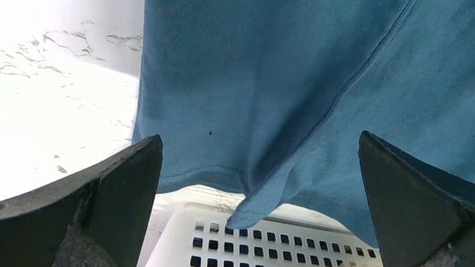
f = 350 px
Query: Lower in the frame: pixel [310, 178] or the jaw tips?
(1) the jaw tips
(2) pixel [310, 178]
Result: (2) pixel [310, 178]
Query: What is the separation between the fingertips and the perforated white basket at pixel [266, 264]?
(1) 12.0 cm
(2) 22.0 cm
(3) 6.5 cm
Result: (1) 12.0 cm
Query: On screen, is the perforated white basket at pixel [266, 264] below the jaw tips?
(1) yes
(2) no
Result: (1) yes
